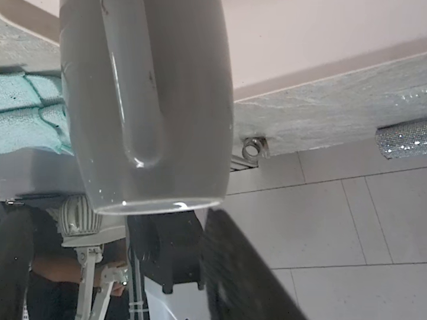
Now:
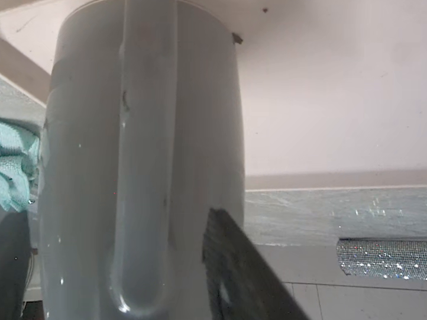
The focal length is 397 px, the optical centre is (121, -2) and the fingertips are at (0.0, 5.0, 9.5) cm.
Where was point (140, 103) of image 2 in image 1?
[121, 8]
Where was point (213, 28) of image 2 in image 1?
out of view
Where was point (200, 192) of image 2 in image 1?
[191, 86]
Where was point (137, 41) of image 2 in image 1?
out of view
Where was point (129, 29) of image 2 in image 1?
out of view
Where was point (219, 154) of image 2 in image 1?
[206, 54]
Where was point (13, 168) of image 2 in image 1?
[57, 115]
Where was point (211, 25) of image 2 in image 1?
out of view
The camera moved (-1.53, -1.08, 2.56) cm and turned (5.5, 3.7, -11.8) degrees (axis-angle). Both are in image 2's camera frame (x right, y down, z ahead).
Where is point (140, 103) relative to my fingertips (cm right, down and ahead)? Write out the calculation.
In image 1: (121, 8)
Lens distortion: small, but non-square pixels can throw off triangulation
Estimated depth ≈ 10.9 cm
Right of the camera ≈ 0.5 cm
Down from the camera ≈ 2.7 cm
Offset = (right, down, depth) - fingertips = (0.5, 2.7, 10.9) - (0.0, 5.0, 9.5) = (0.5, -2.3, 1.4) cm
Between the fingers? no
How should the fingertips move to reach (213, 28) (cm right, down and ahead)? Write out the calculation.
In image 1: out of view, so can't triangulate
Estimated depth ≈ 14.9 cm
Right of the camera = (x - centre x) × depth / focal length = (213 - 121) × 14.9 / 397 = 3.5 cm
Down from the camera = (y - centre y) × depth / focal length = (28 - (-2)) × 14.9 / 397 = 1.1 cm
Offset = (right, down, depth) - fingertips = (3.5, 1.1, 14.9) - (0.0, 5.0, 9.5) = (3.5, -3.9, 5.4) cm
Between the fingers? no
